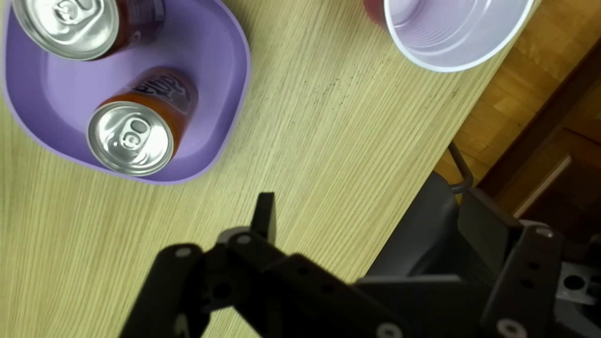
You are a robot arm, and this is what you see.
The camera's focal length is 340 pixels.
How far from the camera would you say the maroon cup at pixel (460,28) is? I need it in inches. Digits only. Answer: 9.7
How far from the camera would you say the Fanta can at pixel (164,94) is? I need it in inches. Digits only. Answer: 9.8
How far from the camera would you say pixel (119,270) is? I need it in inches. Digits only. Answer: 16.3
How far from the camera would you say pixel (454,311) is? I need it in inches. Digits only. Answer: 3.4
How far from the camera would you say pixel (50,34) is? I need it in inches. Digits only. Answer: 7.6
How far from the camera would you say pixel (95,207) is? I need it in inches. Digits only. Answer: 14.7
